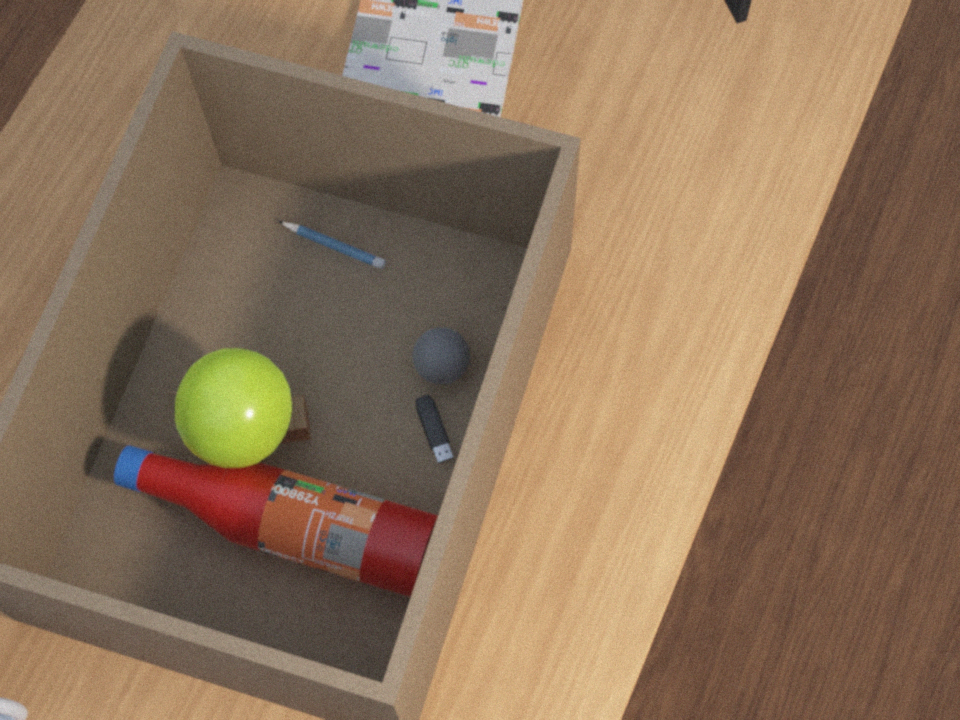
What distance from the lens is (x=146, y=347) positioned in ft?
3.824

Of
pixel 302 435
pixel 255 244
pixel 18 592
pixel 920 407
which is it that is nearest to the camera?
pixel 18 592

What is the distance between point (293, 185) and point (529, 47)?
230 mm

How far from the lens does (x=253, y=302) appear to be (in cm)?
117.8

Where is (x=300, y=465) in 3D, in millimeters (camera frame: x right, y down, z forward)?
(-133, 78, 1127)

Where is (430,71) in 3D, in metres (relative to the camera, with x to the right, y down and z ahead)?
(-0.041, -0.236, 1.247)

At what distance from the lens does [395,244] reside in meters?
1.195

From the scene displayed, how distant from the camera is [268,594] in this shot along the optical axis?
1.091 metres

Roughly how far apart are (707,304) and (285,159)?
0.345 m

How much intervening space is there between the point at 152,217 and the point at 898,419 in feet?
4.222

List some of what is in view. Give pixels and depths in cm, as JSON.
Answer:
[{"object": "ball", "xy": [441, 355], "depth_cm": 111.4}, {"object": "pen", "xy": [336, 245], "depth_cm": 118.7}]

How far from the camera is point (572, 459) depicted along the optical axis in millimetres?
1129

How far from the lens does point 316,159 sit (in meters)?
1.164

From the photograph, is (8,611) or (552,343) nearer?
(8,611)

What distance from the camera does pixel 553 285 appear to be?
44.71 inches

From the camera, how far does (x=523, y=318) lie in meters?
0.999

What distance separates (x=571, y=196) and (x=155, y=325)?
1.113 ft

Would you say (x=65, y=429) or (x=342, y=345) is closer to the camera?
(x=65, y=429)
